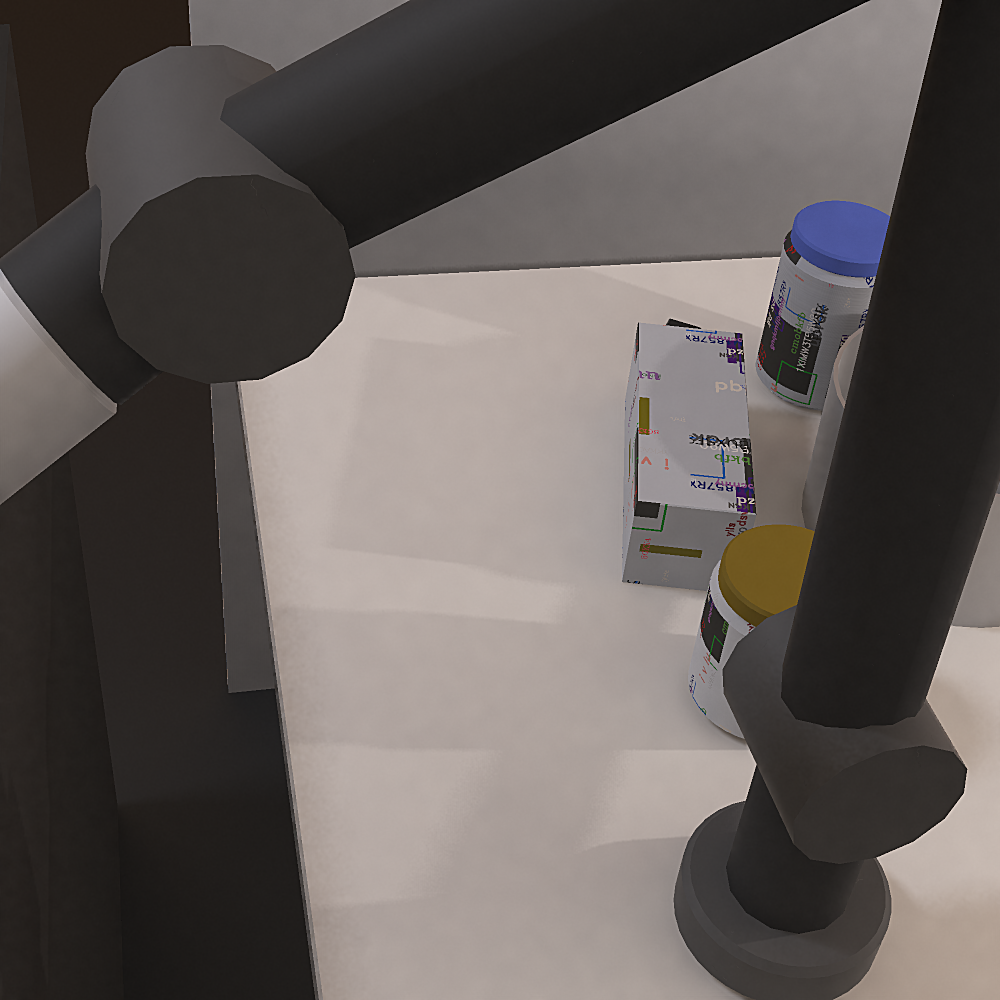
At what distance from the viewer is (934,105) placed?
51.1 centimetres

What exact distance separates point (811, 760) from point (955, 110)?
1.009 feet

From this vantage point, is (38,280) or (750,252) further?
(750,252)

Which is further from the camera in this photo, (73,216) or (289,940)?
(289,940)

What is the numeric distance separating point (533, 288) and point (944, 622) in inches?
26.70

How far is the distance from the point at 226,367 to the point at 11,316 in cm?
7.4

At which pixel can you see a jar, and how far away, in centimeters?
[819, 297], 111.3 centimeters

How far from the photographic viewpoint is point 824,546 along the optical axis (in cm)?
64.7

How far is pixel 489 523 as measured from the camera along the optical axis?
41.72 inches

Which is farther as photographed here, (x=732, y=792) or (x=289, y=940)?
(x=289, y=940)

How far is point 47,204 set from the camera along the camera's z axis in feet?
8.303

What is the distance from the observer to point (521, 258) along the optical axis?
147.4 cm

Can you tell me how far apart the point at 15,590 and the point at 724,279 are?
0.691 meters

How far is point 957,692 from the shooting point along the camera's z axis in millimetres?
977

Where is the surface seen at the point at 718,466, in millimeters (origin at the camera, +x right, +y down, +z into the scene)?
(141, -22, 1011)

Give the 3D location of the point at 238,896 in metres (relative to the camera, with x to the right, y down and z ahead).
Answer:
(-0.268, 0.406, 1.598)

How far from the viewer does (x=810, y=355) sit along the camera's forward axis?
114.5 centimetres

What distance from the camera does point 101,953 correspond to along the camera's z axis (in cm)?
125.5
